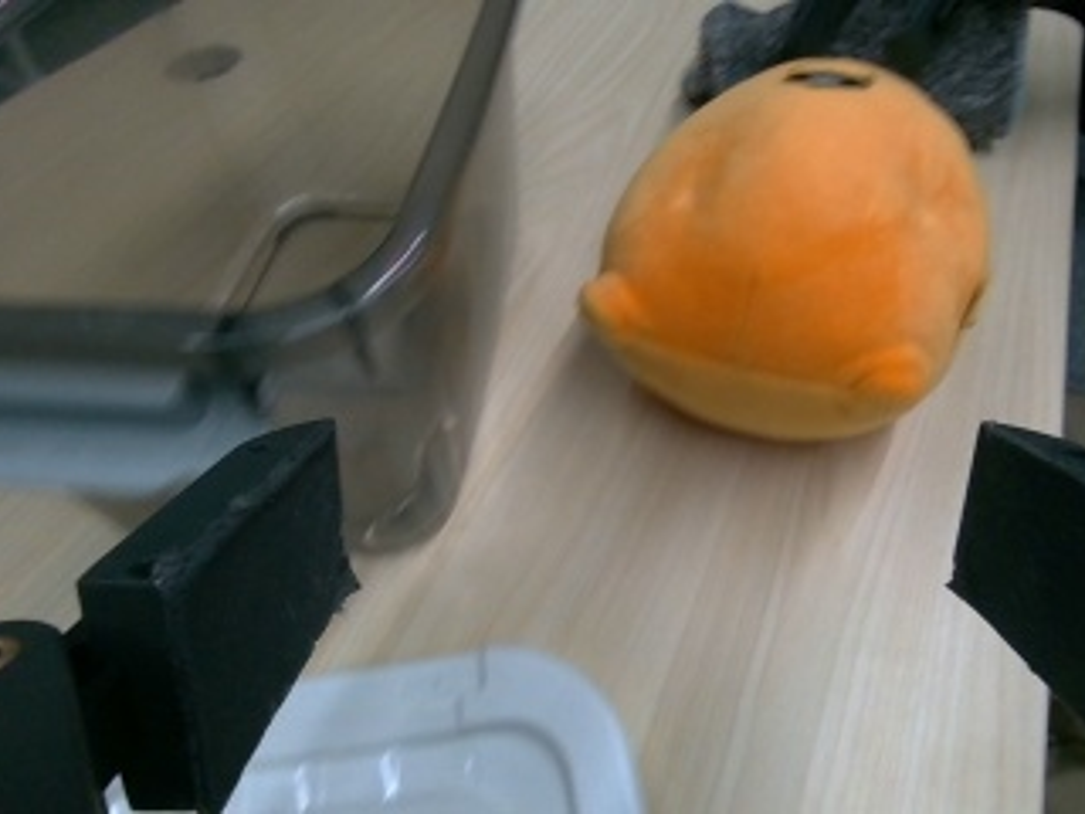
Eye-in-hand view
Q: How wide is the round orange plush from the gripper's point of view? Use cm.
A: 11.3
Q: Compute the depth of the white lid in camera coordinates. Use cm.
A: 20.6
